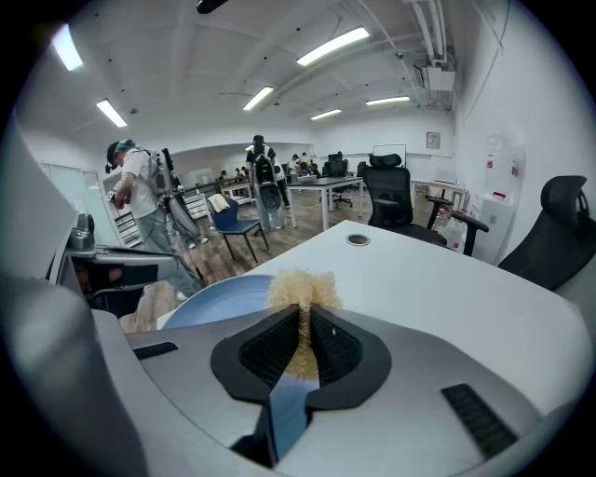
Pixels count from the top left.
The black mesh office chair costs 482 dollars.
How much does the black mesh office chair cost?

The black mesh office chair costs 482 dollars.

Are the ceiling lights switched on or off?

Switched on

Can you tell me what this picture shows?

A gripper holds a brush with pale yellow bristles over a white table with a blue plate, in a bright room with chairs, desks and several people in the background.

What is the distance between the camera and the point @ <301, 289>? [cm] Answer in JSON.

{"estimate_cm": 11}

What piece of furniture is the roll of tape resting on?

The roll of tape is on the white table.

